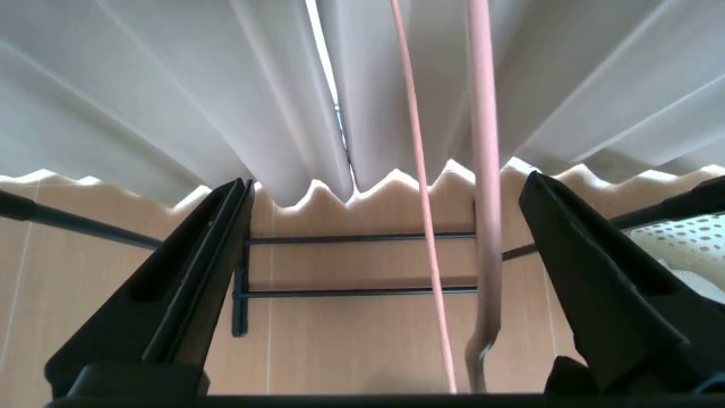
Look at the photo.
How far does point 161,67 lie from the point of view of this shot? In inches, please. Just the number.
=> 21.6
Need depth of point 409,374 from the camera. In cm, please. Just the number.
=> 105.8
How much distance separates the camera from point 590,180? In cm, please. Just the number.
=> 118.0
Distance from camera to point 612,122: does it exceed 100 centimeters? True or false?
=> False.
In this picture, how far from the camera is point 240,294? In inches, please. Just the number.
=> 44.1
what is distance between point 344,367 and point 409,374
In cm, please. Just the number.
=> 18.5
